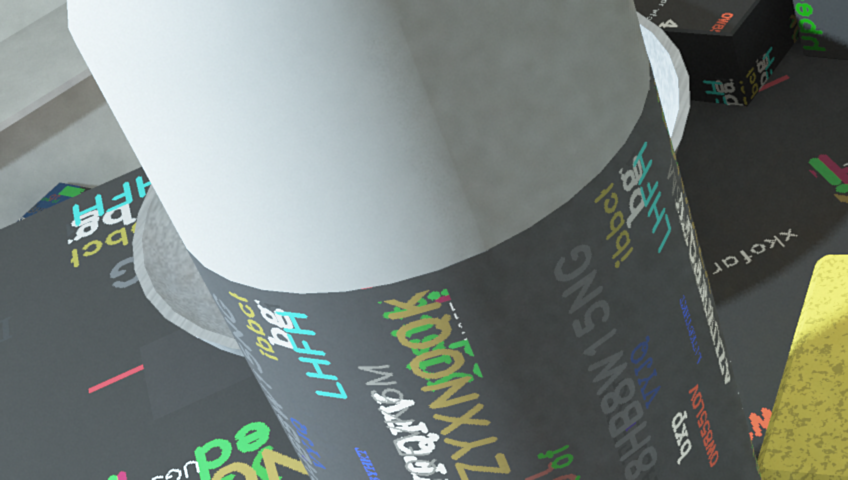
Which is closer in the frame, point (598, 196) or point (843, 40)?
point (598, 196)

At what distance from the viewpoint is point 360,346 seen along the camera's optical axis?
0.199 m

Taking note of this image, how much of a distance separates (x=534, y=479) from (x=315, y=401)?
34 mm

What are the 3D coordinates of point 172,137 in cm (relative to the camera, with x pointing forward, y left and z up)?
(18.6, 3.2, 1.3)

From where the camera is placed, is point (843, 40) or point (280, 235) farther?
point (843, 40)

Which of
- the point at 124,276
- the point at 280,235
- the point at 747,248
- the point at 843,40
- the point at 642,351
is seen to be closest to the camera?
the point at 280,235

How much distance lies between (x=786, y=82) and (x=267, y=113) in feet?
1.033

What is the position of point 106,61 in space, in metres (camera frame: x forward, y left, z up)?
(0.185, 0.041, 0.023)

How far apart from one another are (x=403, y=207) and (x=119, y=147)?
163.3 cm

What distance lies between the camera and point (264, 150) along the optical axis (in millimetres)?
180

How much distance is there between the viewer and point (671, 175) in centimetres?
21.5

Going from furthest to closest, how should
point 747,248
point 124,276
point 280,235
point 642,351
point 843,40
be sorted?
point 124,276, point 843,40, point 747,248, point 642,351, point 280,235

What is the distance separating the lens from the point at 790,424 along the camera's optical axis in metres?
0.315

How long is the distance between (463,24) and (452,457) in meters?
0.069

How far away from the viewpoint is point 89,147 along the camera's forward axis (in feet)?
5.733

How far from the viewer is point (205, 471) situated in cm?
40.4

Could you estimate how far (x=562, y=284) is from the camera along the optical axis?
0.198 meters

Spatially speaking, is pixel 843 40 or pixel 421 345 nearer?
pixel 421 345

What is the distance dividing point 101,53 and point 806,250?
0.844 ft

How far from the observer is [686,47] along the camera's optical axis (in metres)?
0.453

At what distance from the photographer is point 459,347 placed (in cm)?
19.8

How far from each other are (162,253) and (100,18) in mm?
251

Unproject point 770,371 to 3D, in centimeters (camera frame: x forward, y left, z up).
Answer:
(36.5, -8.7, -3.3)
